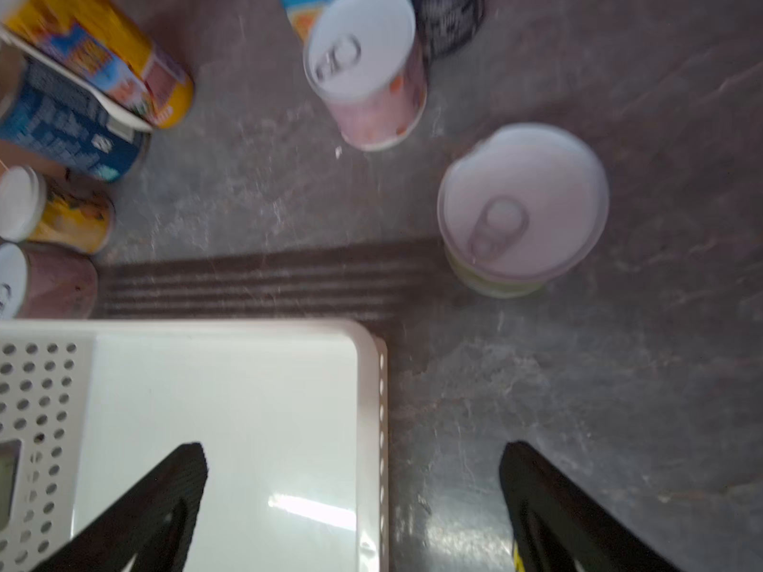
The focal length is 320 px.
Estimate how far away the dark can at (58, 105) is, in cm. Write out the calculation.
Physical span ≈ 6.8 cm
Opposite edges: (35, 152), (71, 81)
Apparent span = √((71 - 35)² + (152 - 81)²) = 80 px
Depth = focal length × physical span / apparent span = 320 × 6.8 / 80 = 27.2 cm
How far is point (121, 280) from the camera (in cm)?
33.8
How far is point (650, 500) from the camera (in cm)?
17.2
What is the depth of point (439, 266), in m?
0.228
